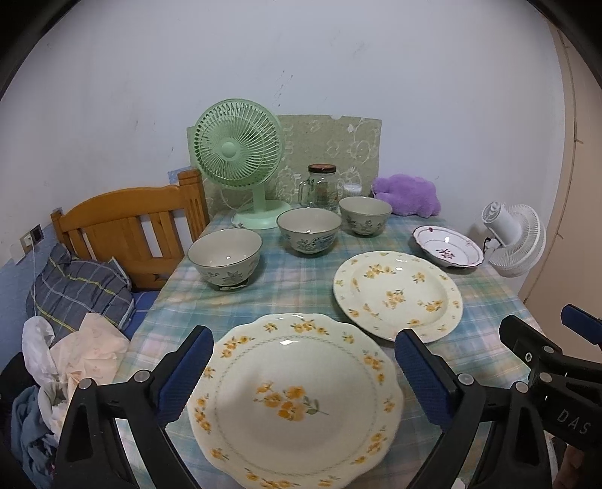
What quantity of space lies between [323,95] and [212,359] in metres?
0.679

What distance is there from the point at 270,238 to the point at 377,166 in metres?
0.413

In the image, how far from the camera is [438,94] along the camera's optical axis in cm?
49.5

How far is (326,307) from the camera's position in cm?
34.1

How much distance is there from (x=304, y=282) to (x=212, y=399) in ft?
0.792

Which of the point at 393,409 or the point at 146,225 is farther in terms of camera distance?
the point at 146,225

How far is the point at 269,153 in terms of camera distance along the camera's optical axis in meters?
0.438

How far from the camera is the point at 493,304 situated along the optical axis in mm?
315

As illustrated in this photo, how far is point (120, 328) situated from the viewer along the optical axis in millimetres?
621

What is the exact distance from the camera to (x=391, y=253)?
403 mm

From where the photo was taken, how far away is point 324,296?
362mm

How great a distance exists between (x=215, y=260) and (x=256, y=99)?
0.486 meters

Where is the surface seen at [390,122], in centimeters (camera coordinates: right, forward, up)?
(26.3, 57.1, 42.2)

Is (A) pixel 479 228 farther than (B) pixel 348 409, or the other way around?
(A) pixel 479 228

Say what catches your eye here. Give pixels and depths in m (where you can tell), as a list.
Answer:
- glass jar (322,186)
- purple plush (408,196): 0.609 m
- round yellow-flowered plate (396,295): 0.348 m
- green fan (240,158): 0.435 m
- wooden headboard (131,225): 0.706 m
- purple motif (447,255)

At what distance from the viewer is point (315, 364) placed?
0.251 meters

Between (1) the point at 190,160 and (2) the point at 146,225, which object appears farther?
(2) the point at 146,225

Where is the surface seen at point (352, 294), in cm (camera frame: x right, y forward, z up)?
(6.9, 31.9, -4.5)
